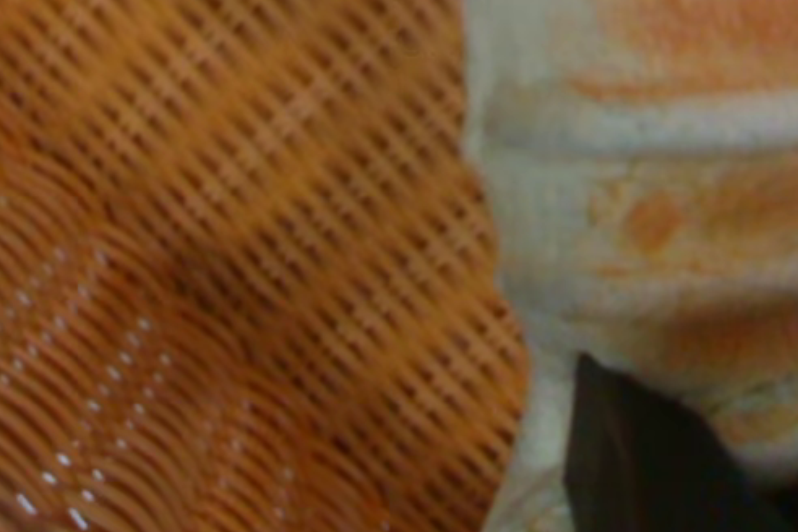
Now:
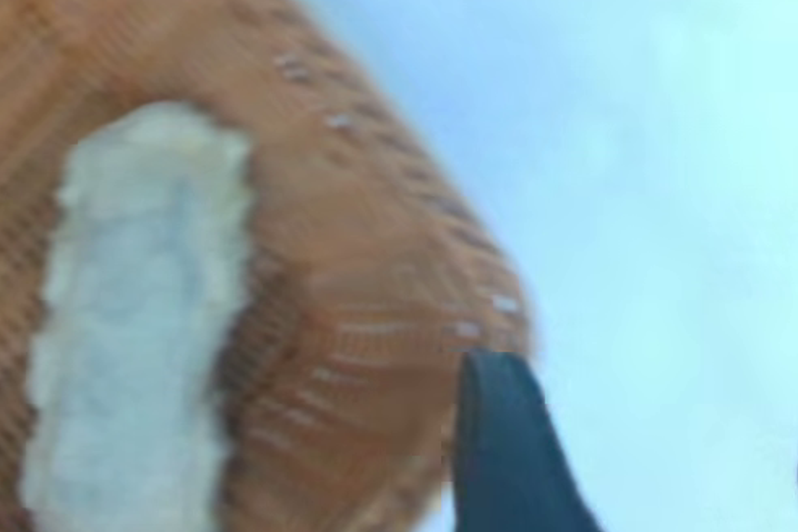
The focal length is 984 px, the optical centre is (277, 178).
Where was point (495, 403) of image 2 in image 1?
on the gripper
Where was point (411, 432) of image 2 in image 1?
out of view
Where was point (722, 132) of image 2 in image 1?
out of view
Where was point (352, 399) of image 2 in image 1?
out of view
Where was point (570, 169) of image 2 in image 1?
out of view
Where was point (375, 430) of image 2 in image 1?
out of view
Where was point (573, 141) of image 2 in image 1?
out of view
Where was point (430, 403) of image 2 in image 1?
out of view
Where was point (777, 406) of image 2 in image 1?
out of view
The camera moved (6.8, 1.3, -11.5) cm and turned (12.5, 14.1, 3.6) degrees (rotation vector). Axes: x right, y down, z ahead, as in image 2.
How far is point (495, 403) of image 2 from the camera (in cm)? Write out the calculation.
Same point in image 1: it moves with the camera, so can't triangulate
Estimated depth ≈ 10.8 cm
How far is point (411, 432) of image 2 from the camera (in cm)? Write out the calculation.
Same point in image 1: out of view, so can't triangulate
Estimated depth ≈ 29.9 cm
